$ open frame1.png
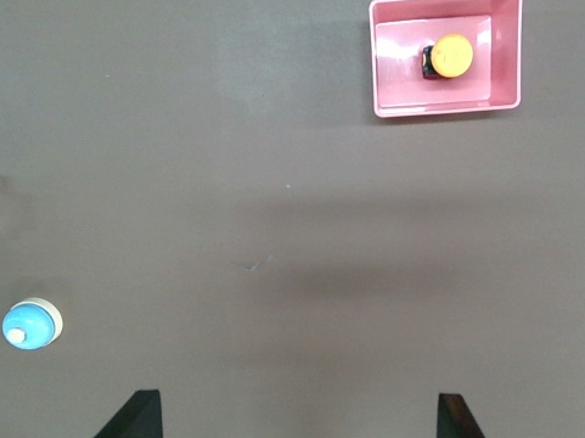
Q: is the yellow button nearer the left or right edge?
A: right
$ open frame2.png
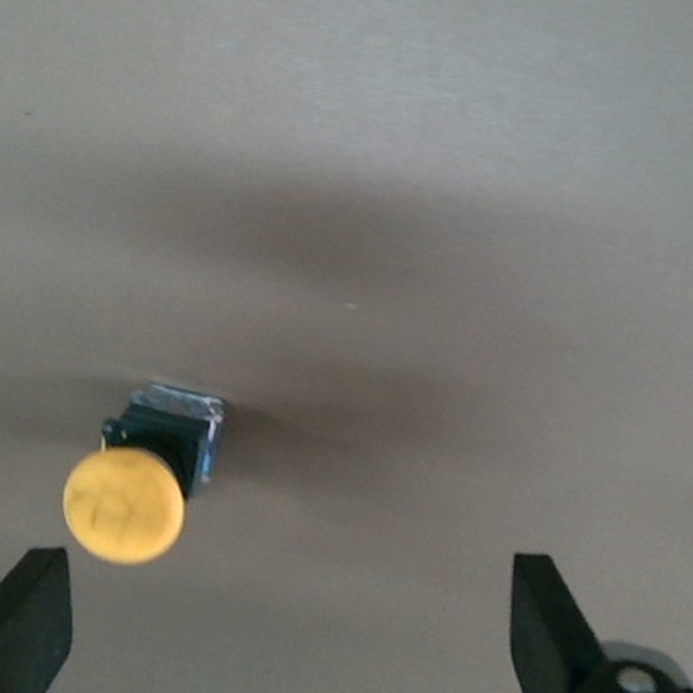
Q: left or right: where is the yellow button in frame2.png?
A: left
